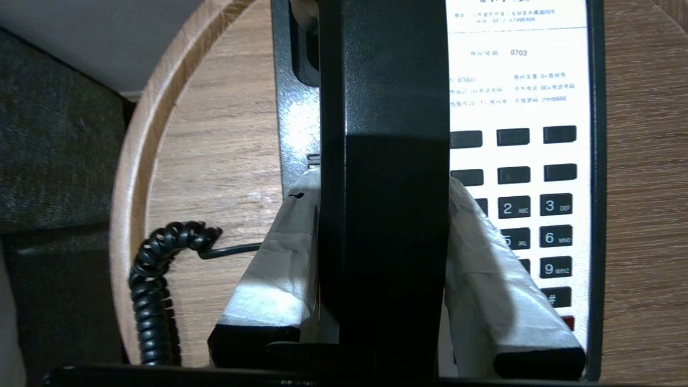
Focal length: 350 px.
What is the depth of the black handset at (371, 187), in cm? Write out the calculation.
Real span ≈ 3.3 cm
Edges: (321, 188), (448, 187)
Span in the image = √((448 - 321)² + (188 - 187)²) = 127 px
Distance from the camera = focal length × real span / span in the image = 350 × 3.3 / 127 = 9.1 cm
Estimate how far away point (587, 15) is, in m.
0.190
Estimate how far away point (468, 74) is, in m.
0.185
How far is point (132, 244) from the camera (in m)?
0.200
